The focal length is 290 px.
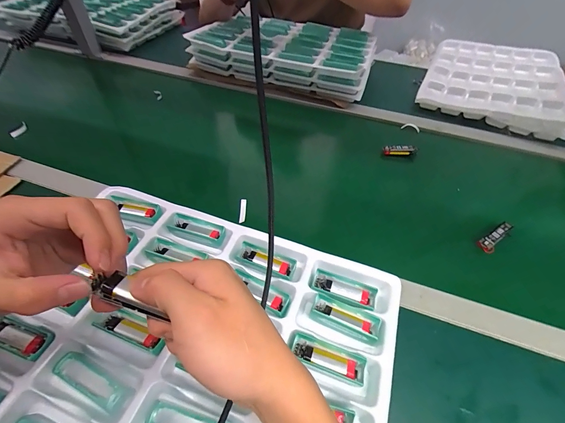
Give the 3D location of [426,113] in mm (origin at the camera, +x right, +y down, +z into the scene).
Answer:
(348, -237, 694)

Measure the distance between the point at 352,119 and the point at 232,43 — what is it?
1.144 ft

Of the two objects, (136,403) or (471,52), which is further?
(471,52)

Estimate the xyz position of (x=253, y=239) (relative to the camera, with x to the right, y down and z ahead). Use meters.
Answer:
(-0.040, 0.039, 0.403)

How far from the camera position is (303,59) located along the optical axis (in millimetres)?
669

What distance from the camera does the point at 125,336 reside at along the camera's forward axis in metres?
0.318

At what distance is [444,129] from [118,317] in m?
0.698

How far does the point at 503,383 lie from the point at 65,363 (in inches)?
18.53

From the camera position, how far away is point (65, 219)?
6.87 inches

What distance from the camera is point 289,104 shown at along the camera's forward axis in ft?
2.349

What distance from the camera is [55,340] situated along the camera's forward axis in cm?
30.4

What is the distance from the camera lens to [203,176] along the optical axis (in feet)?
2.158

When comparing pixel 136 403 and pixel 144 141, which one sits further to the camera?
pixel 144 141

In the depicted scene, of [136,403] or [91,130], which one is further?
[91,130]

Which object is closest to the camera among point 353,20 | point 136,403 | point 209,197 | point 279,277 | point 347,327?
point 136,403

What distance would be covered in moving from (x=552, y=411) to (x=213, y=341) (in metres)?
0.375

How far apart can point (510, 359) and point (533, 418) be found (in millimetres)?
56

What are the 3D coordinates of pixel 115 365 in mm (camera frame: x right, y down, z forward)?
(-178, 164, 305)

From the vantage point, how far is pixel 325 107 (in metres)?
0.704

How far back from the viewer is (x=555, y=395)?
1.010ft

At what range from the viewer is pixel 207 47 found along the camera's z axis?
680mm

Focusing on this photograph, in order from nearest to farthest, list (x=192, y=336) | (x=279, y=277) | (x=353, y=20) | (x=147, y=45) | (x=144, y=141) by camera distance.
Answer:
1. (x=192, y=336)
2. (x=279, y=277)
3. (x=144, y=141)
4. (x=147, y=45)
5. (x=353, y=20)

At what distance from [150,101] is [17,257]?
61.1cm
